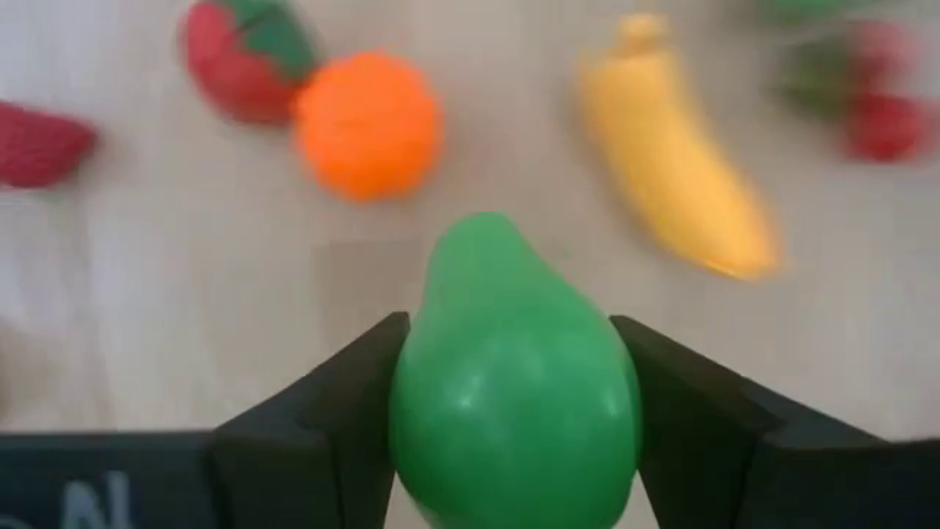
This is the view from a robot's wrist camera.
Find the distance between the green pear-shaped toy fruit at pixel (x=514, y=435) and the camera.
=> 7.3 cm.
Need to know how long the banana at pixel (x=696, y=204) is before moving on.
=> 8.6 cm.
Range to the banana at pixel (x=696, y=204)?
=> 16.5 cm.
